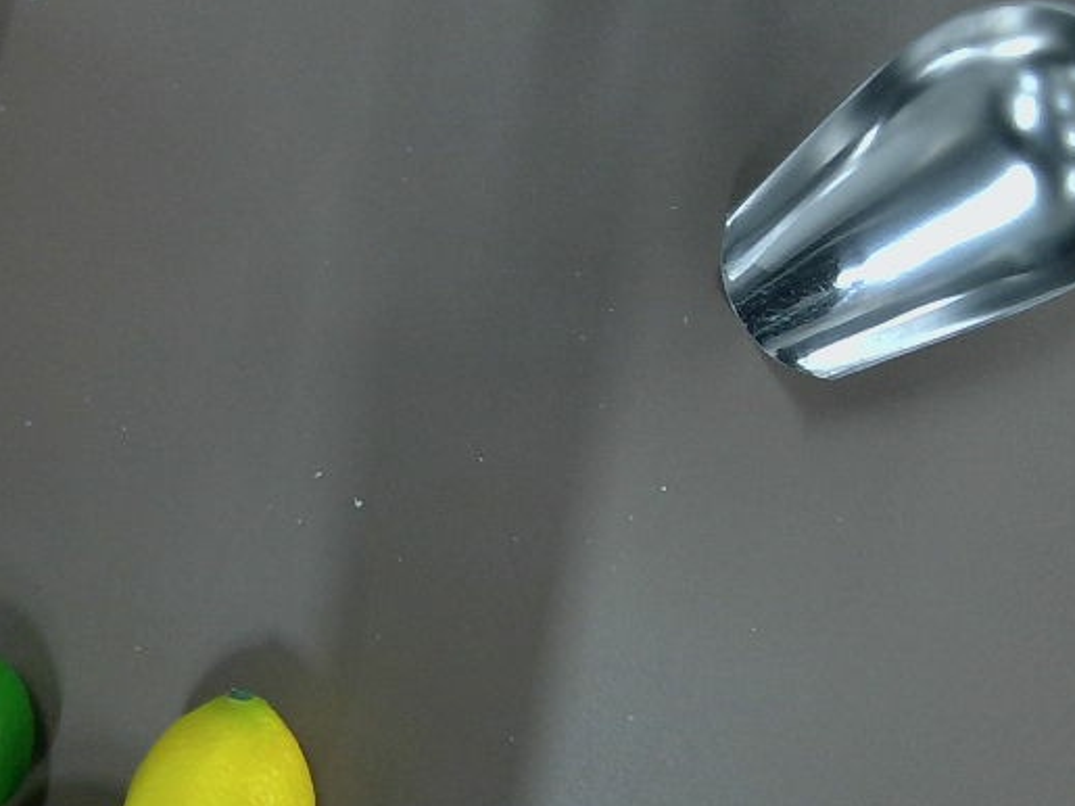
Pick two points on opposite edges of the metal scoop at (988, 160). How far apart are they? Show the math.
Actual size ~ 9.7 cm
Endpoints: (933, 29), (1046, 296)
Apparent size = sqrt((1046 - 933)**2 + (296 - 29)**2) = 290 px
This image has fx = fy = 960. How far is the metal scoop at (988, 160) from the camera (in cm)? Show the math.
Distance = focal length * actual size / apparent size = 960 * 9.7 / 290 = 32.1 cm
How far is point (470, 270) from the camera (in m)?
0.372
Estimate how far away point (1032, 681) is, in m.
0.347
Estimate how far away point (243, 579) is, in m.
0.380
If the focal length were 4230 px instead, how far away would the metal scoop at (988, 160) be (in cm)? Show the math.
Distance = focal length * actual size / apparent size = 4230 * 9.7 / 290 = 141.5 cm
